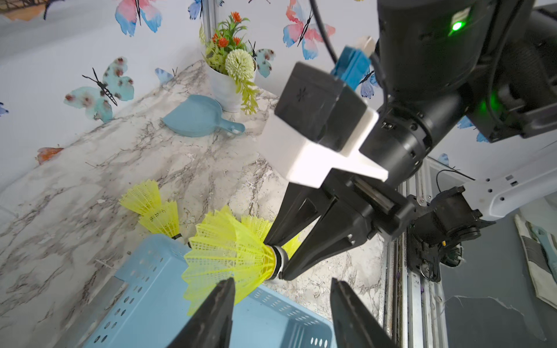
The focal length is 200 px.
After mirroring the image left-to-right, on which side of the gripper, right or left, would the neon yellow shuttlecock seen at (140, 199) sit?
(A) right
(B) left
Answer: A
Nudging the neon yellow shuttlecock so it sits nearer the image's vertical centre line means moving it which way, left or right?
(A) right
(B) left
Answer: A
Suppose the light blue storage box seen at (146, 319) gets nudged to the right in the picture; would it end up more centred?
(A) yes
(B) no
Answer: A
